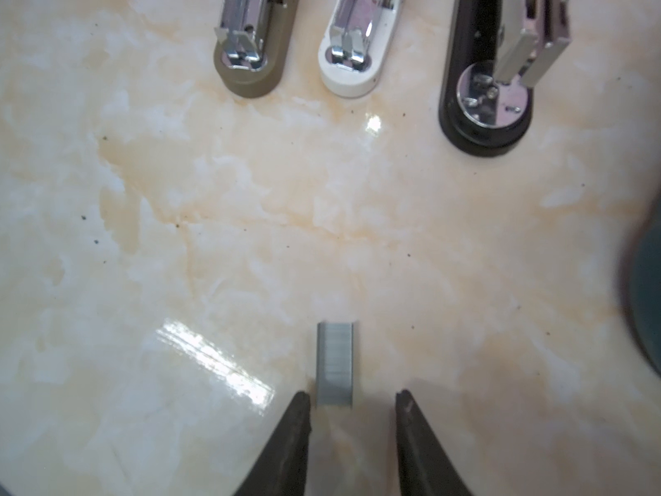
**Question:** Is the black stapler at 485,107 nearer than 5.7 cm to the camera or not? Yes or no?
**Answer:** no

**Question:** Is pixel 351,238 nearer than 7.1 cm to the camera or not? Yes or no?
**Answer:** no

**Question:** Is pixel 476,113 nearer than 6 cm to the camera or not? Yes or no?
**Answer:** no

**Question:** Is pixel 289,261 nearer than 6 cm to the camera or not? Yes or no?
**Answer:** no

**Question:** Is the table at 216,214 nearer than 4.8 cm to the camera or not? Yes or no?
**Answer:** no

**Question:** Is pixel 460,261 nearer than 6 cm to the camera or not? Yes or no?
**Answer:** no

